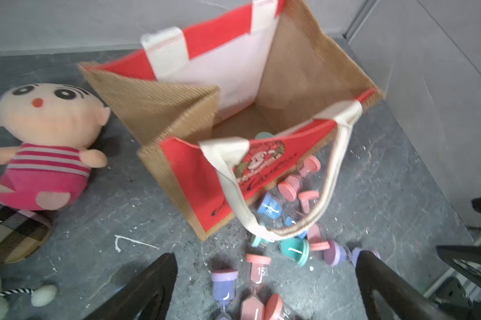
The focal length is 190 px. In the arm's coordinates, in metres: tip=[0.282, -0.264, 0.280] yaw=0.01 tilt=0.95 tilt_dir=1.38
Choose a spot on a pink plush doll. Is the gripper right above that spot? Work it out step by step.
Pink plush doll: pixel (52, 116)
Going straight down, the gripper lands at: (226, 258)
Offset right in the picture ≈ -0.256 m
Offset up in the picture ≈ 0.168 m
Picture right, in the arm's axes = (cos(yaw), sin(yaw)) = (cos(0.01), sin(0.01)) = (1.000, 0.010)
Picture up, in the arm's axes = (-sin(yaw), cos(yaw)) = (-0.010, 1.000)
Move = offset right × picture right + offset up × picture up = -0.256 × (1.000, 0.010) + 0.168 × (-0.010, 1.000) = (-0.258, 0.165) m
Target = tip + move = (0.282, -0.264) + (-0.258, 0.165) = (0.024, -0.099) m
Length of the move = √((-0.258)² + 0.165²) = 0.306 m
Lined up (within 0.02 m)? 0.306 ≥ 0.02, so no
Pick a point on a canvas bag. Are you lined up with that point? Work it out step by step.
Canvas bag: pixel (249, 73)
Going straight down, the gripper lands at: (226, 258)
Offset right in the picture ≈ 0.005 m
Offset up in the picture ≈ 0.265 m
Picture right, in the arm's axes = (cos(yaw), sin(yaw)) = (cos(0.01), sin(0.01)) = (1.000, 0.010)
Picture up, in the arm's axes = (-sin(yaw), cos(yaw)) = (-0.010, 1.000)
Move = offset right × picture right + offset up × picture up = 0.005 × (1.000, 0.010) + 0.265 × (-0.010, 1.000) = (0.002, 0.265) m
Target = tip + move = (0.282, -0.264) + (0.002, 0.265) = (0.284, 0.001) m
Length of the move = √(0.002² + 0.265²) = 0.265 m
Lined up (within 0.02 m)? 0.265 ≥ 0.02, so no
